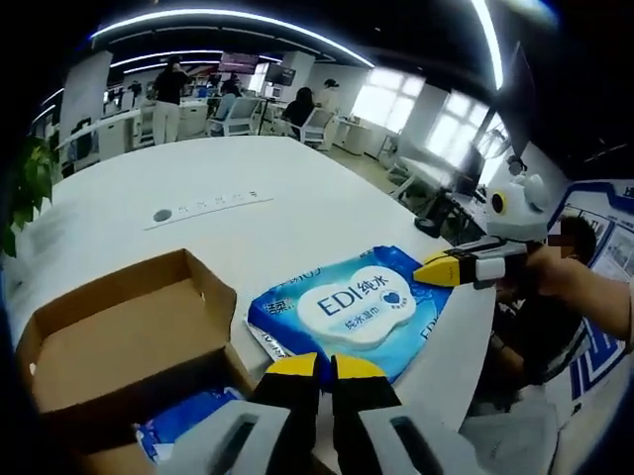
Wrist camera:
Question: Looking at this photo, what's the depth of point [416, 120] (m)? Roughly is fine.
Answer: The depth is 3.40 m.

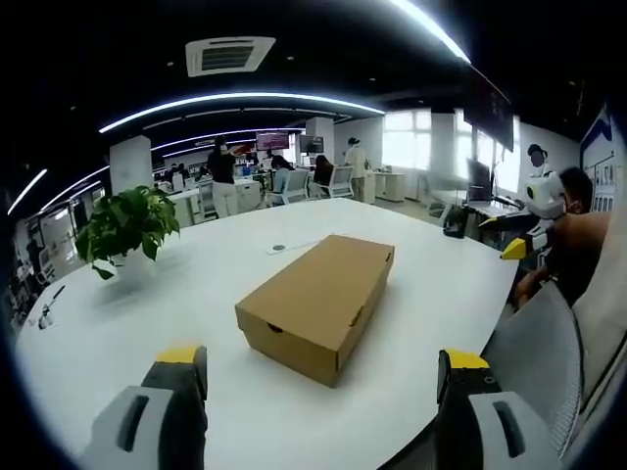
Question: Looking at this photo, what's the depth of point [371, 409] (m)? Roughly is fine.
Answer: The depth is 0.20 m.

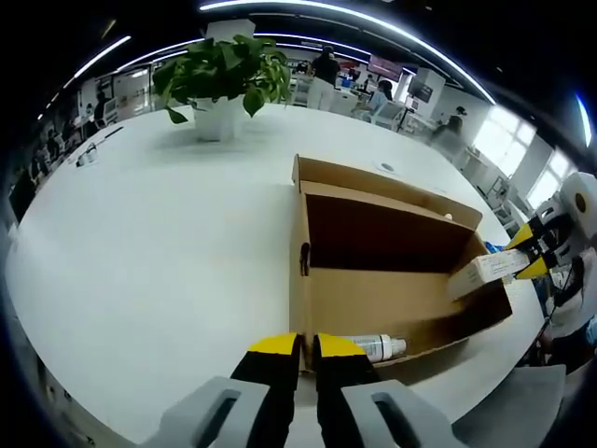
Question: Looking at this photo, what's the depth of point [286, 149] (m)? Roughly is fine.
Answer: The depth is 0.44 m.

